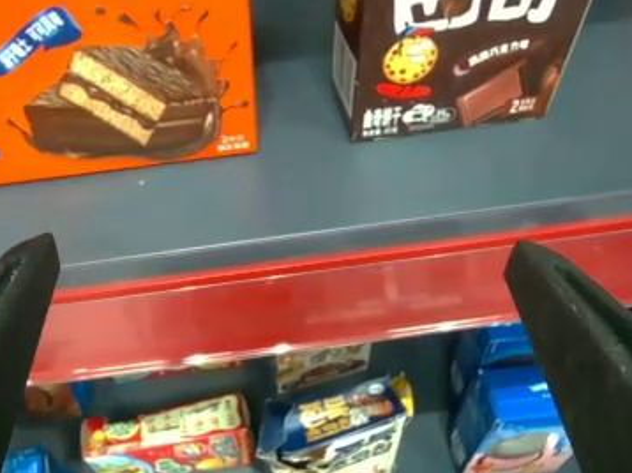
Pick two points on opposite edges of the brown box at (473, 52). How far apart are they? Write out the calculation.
Physical size ≈ 9.6 cm
Endpoints: (334, 52), (569, 52)
Apparent size = 569 − 334 = 235 px
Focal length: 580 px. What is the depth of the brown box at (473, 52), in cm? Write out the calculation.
Distance from the camera = focal length × physical size / apparent size = 580 × 9.6 / 235 = 23.7 cm
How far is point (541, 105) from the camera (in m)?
0.260
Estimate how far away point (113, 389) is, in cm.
59.4
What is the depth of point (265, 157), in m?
0.257
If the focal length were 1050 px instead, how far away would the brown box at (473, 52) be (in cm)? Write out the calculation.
Distance from the camera = focal length × physical size / apparent size = 1050 × 9.6 / 235 = 42.9 cm
